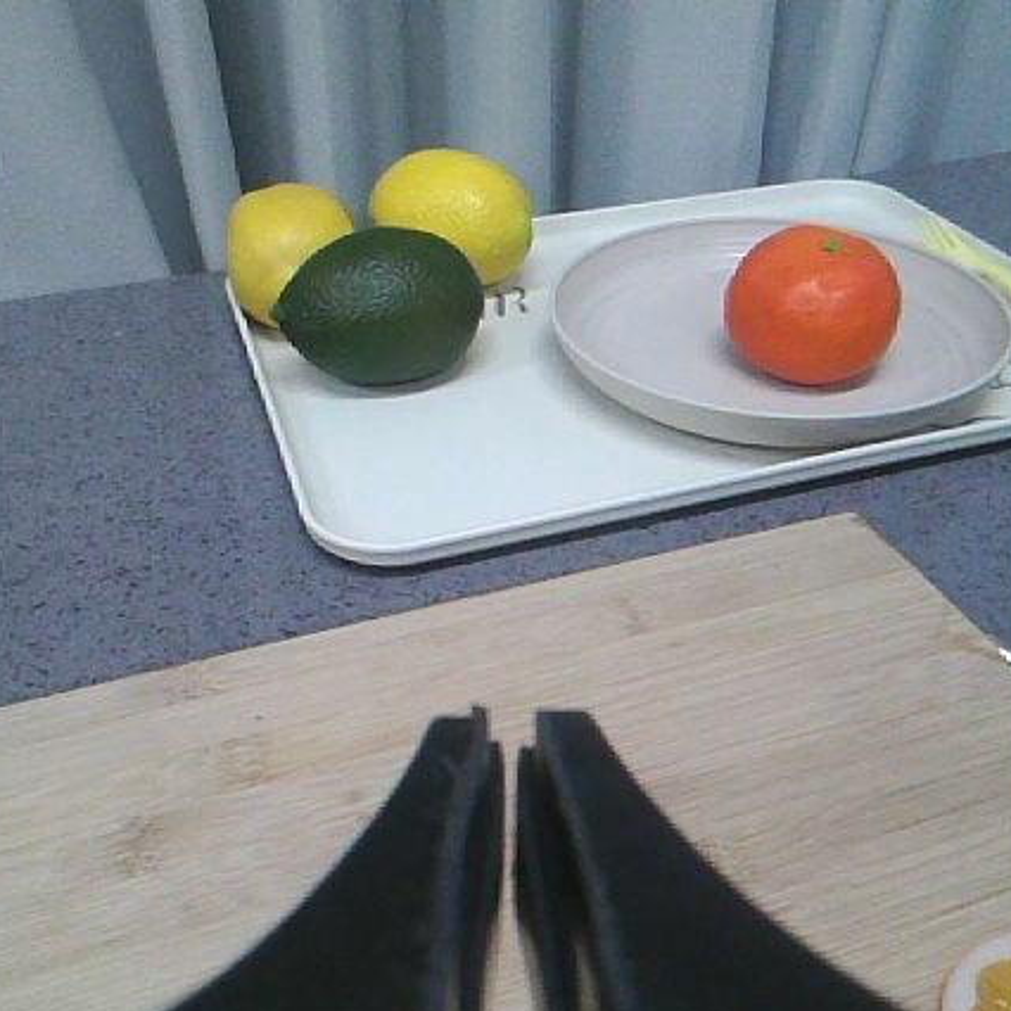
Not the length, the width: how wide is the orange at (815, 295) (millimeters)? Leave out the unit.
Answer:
70
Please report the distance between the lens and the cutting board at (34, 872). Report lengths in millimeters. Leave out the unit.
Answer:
289
